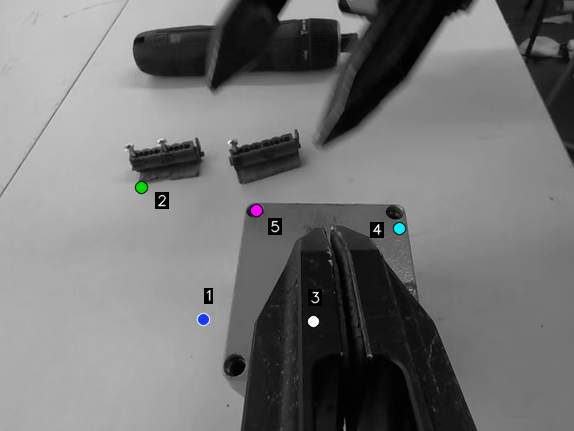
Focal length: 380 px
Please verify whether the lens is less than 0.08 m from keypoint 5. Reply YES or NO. NO.
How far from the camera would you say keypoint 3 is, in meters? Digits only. 0.062
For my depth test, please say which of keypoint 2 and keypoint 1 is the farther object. keypoint 2
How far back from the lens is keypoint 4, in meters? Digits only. 0.150
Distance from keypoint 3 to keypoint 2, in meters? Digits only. 0.224
